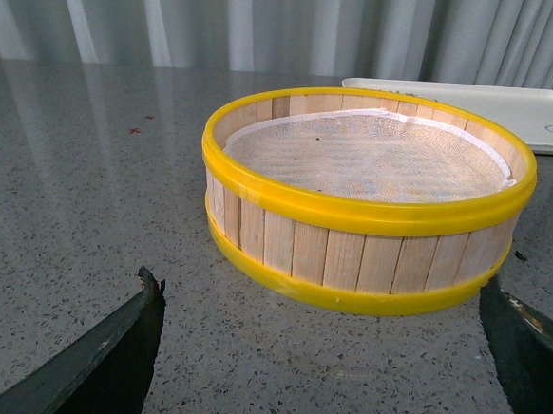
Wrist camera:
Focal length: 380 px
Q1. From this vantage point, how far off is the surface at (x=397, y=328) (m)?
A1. 0.197

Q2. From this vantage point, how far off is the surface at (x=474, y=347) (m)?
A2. 0.187

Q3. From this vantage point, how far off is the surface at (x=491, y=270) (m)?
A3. 0.217

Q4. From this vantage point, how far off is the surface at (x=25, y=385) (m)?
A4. 0.065

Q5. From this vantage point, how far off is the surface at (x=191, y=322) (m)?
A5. 0.195

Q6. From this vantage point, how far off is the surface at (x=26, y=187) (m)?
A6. 0.310

